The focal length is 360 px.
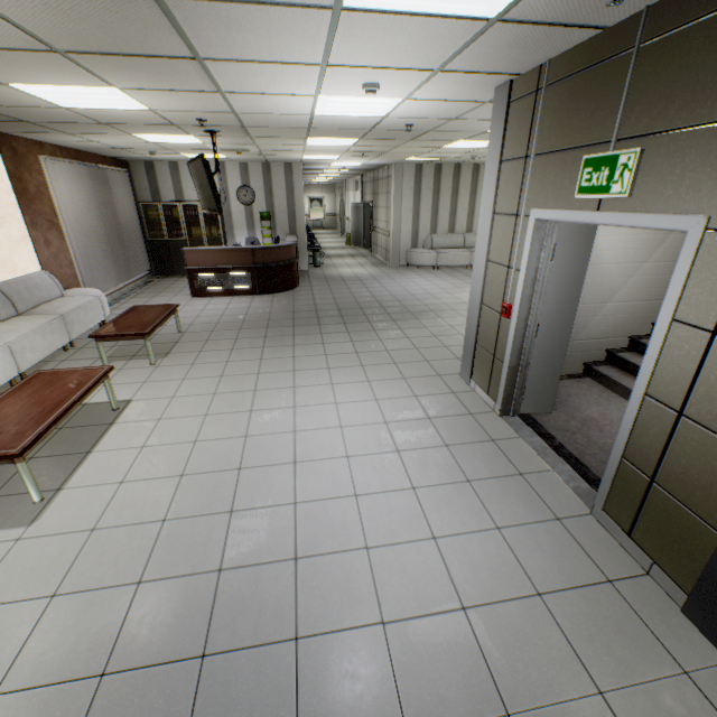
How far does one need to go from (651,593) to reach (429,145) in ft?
26.4

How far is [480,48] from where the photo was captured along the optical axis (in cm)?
269

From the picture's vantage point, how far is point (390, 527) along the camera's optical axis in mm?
2707

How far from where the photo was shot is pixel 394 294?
9.28 metres

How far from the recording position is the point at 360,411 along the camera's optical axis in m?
4.18

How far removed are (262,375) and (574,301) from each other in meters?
3.87

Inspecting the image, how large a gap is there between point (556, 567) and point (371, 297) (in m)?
7.26

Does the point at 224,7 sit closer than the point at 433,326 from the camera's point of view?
Yes

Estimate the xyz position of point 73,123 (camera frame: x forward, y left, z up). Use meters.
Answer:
(5.27, 4.19, 3.45)

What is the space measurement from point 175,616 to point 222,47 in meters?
3.87

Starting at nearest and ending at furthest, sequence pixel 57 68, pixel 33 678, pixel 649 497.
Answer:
pixel 33 678, pixel 649 497, pixel 57 68

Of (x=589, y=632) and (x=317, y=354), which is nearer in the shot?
(x=589, y=632)

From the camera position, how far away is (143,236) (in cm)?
1121

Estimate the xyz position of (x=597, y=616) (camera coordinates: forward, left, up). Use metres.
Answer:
(2.12, -1.42, -1.53)

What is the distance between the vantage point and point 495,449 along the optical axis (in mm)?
3531

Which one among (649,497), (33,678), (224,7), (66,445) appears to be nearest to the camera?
(33,678)

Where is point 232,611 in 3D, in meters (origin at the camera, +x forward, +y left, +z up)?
(2.16, 0.76, -1.52)

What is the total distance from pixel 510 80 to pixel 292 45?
2.10 metres

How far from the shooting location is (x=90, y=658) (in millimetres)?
1943

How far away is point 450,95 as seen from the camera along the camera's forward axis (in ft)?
12.9

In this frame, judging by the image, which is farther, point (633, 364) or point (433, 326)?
point (433, 326)

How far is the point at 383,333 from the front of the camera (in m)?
6.59

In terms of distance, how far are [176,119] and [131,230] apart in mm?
6321
